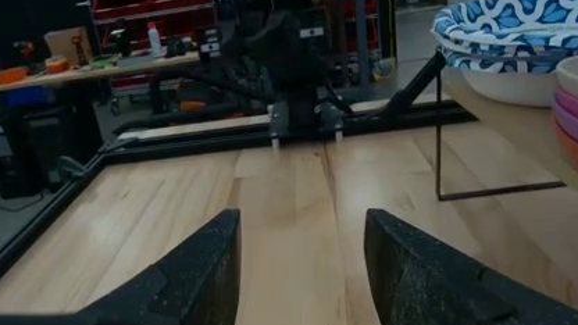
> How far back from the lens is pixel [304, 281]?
Approx. 43.6 cm
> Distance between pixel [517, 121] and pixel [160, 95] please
Approx. 261.1 cm
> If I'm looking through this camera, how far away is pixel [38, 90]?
Approx. 298.6 cm
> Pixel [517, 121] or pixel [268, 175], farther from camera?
Pixel [268, 175]
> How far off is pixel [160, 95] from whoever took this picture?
Approx. 273.5 cm
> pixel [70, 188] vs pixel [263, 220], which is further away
Pixel [70, 188]
